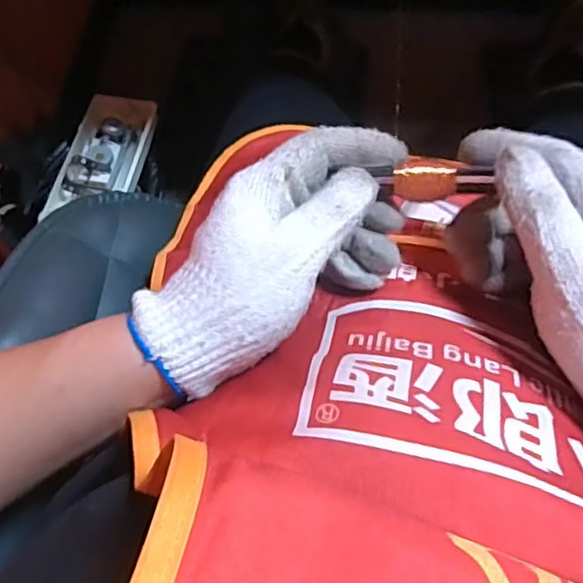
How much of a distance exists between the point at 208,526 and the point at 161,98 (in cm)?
130.6

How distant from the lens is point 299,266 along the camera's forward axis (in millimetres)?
303

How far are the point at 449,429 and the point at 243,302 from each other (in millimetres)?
104

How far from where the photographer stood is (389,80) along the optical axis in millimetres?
1203

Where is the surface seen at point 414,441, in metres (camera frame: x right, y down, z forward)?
(0.048, 0.058, 0.269)

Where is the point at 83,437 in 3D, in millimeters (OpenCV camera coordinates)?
(-104, 71, 326)

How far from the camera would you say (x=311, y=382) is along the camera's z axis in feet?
0.98

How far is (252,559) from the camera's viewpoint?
19.4cm

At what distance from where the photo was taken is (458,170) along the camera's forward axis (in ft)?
1.07

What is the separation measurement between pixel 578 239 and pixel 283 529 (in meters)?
0.18

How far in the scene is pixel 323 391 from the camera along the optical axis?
11.40 inches

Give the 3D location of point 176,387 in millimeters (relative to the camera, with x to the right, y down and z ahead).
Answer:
(-57, 45, 319)

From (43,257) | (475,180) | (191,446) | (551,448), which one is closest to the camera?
(191,446)

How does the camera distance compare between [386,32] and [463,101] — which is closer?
[463,101]

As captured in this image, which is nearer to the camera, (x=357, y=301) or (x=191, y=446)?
(x=191, y=446)

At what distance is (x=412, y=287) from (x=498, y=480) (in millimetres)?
126

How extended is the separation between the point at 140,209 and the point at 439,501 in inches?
17.49

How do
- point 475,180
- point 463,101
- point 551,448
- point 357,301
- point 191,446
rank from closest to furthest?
point 191,446
point 551,448
point 475,180
point 357,301
point 463,101

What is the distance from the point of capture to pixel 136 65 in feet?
4.33

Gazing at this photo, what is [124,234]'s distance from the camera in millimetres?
582

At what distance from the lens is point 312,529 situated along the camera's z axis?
0.670 ft

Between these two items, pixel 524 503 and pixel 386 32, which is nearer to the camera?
pixel 524 503

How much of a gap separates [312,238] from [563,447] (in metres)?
0.14
